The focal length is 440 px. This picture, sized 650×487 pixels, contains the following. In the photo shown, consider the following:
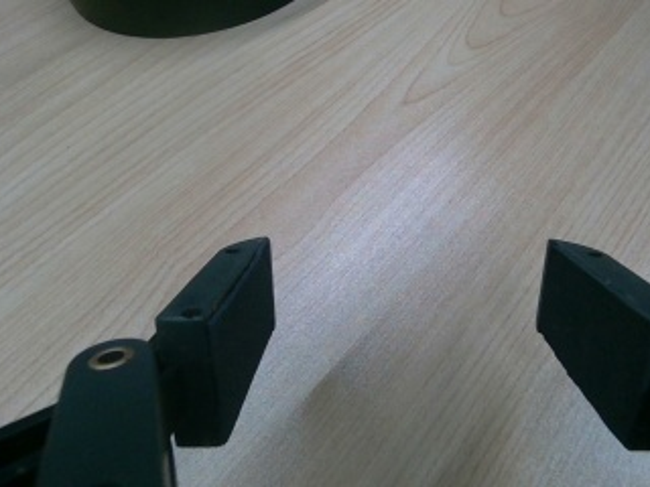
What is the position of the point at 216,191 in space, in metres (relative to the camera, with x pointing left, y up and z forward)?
(0.039, 0.019, 0.164)

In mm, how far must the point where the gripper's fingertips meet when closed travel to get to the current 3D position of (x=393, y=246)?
30

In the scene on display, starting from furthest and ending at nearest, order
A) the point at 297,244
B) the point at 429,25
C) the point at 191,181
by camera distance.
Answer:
the point at 429,25 → the point at 191,181 → the point at 297,244

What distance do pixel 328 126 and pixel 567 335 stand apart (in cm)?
12.1

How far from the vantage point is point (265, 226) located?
0.152m

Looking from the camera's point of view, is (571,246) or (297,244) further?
(297,244)

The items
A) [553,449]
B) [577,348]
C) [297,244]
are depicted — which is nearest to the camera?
[577,348]

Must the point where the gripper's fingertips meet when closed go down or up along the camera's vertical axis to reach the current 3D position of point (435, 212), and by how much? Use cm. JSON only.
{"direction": "up", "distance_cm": 1.8}

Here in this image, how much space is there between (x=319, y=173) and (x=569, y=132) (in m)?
0.095

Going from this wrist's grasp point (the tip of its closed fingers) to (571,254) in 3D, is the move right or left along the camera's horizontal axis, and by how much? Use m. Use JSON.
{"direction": "right", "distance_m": 0.029}

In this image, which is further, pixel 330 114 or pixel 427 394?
pixel 330 114

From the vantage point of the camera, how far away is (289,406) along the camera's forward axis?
11.9 cm

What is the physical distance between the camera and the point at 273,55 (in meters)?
0.204

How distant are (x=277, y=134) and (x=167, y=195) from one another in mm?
47

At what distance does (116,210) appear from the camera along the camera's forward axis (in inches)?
6.50

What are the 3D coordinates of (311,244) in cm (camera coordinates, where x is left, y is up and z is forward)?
(0.4, 0.0, 14.6)

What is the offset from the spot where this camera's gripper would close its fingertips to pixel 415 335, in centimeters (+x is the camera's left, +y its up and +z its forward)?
(-0.6, -1.9, 1.2)

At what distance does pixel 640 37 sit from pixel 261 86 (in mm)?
168

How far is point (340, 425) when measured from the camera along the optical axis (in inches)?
4.49

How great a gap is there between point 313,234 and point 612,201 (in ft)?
0.329

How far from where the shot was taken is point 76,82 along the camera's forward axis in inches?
8.28

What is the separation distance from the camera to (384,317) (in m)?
0.128

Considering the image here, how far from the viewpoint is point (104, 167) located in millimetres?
178

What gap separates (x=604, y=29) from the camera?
186mm

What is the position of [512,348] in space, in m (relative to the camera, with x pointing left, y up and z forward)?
(-0.052, -0.029, 0.118)

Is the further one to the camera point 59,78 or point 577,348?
point 59,78

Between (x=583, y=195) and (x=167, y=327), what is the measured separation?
136mm
